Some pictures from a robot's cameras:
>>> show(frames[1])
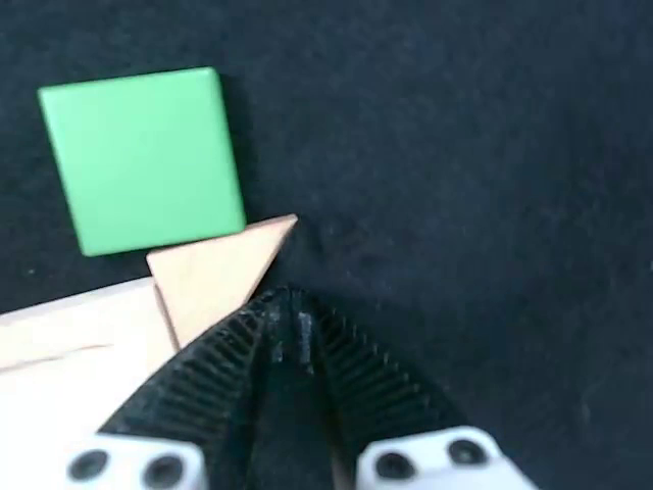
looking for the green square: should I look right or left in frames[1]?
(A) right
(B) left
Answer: B
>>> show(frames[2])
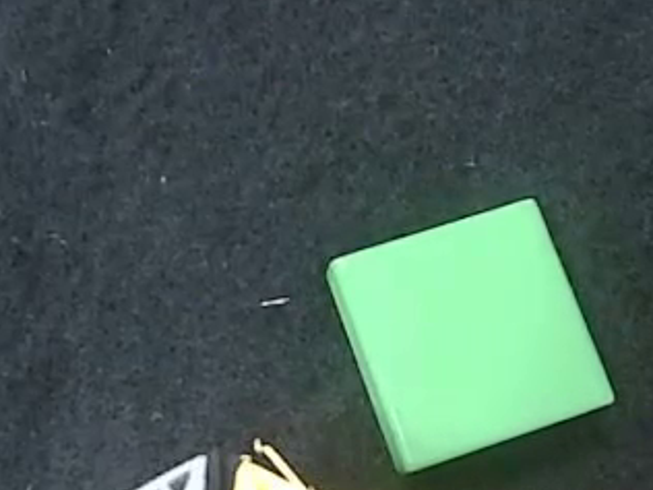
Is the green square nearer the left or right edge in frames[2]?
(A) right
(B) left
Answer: A
